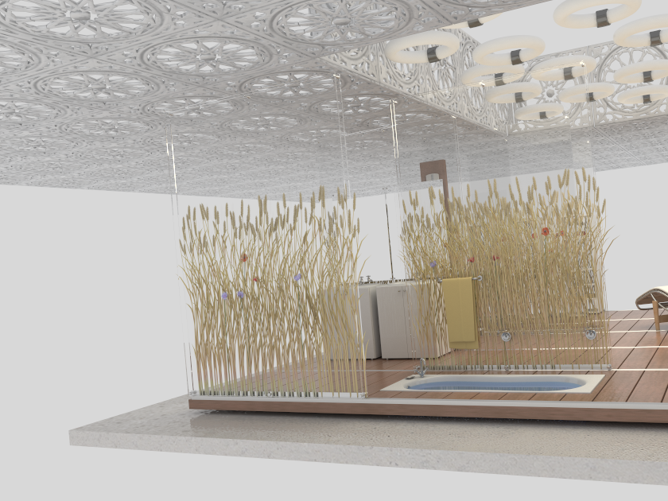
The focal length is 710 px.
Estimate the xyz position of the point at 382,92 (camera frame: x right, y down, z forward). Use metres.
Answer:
(0.49, -1.62, 7.23)

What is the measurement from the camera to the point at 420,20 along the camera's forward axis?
5115 millimetres

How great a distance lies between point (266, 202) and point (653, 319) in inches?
228

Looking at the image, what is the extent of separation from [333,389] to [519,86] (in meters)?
3.06

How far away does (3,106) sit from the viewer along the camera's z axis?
663 cm

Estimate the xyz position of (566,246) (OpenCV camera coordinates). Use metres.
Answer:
(1.99, -0.04, 5.96)

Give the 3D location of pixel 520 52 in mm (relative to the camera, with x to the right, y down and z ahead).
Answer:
(1915, -2037, 7195)

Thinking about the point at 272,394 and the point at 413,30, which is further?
the point at 272,394

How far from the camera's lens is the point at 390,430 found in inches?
203

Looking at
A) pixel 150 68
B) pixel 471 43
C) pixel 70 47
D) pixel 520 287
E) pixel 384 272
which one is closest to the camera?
pixel 70 47

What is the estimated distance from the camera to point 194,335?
6.40m

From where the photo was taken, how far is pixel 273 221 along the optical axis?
5.93 metres

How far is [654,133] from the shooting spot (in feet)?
38.3

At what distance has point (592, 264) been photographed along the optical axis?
5.86m

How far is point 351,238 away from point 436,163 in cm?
139

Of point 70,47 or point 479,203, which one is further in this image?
point 479,203

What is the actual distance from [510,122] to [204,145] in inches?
107

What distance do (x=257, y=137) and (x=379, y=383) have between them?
93.8 inches

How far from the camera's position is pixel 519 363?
619cm

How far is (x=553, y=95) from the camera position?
5980 millimetres

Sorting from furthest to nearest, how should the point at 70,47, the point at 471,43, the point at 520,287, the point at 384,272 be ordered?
1. the point at 471,43
2. the point at 384,272
3. the point at 520,287
4. the point at 70,47

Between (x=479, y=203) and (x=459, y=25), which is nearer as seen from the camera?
(x=459, y=25)

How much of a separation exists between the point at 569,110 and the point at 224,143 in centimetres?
297
